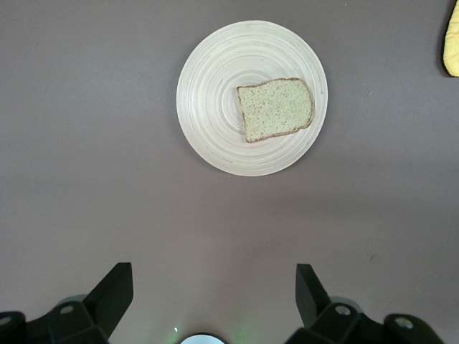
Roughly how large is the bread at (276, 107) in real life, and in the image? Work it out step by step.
Actual span ~ 14.3 cm
Edges: (242, 115), (313, 100)
Apparent span = sqrt((313 - 242)**2 + (115 - 100)**2) = 73 px
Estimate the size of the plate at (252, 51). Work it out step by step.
Actual span ~ 30.6 cm
Edges: (252, 21), (252, 175)
Apparent span = 175 - 21 = 154 px
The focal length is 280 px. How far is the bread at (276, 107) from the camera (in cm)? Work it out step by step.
Depth = focal length * actual span / apparent span = 280 * 14.3 / 73 = 54.8 cm
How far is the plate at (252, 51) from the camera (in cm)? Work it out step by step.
Depth = focal length * actual span / apparent span = 280 * 30.6 / 154 = 55.6 cm
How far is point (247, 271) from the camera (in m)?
0.672
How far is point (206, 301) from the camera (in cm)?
69.3
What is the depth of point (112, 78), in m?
0.593
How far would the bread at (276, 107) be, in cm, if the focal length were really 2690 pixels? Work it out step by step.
Depth = focal length * actual span / apparent span = 2690 * 14.3 / 73 = 526.9 cm
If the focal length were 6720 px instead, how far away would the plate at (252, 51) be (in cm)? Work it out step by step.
Depth = focal length * actual span / apparent span = 6720 * 30.6 / 154 = 1335.3 cm
